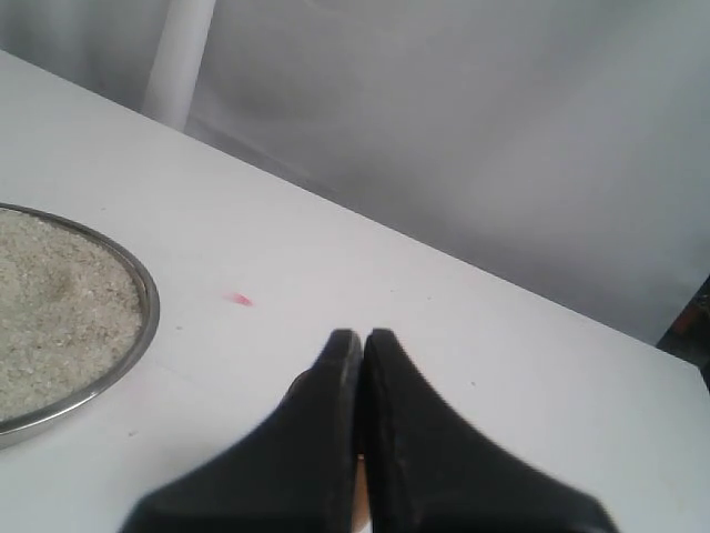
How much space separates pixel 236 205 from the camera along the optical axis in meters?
0.636

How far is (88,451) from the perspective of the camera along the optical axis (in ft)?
0.998

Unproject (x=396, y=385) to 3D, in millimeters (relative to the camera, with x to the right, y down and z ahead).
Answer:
(7, 23, 91)

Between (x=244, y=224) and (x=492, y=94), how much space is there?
0.385 m

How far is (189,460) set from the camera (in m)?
0.322

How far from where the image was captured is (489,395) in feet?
1.587

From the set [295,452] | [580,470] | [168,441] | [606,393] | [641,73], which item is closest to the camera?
[295,452]

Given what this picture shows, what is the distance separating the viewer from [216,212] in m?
0.603

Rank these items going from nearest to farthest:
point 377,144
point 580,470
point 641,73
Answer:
point 580,470 → point 641,73 → point 377,144

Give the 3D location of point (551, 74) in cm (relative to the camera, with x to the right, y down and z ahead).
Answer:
(25.5, -22.0, 71.2)

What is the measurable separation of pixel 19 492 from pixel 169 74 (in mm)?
677

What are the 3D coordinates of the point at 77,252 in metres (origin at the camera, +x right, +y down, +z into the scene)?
(-0.209, 0.005, 0.417)

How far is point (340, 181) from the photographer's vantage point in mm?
865

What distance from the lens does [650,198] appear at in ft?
2.337

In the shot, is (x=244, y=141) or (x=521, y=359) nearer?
(x=521, y=359)

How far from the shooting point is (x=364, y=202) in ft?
2.808

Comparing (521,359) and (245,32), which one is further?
(245,32)

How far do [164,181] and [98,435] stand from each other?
1.207ft

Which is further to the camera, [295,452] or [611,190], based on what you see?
[611,190]

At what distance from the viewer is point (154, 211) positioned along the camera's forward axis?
0.560 m

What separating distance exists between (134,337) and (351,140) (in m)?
0.548

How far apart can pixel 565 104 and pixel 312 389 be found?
0.715 meters

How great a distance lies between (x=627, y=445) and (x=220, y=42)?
0.766m
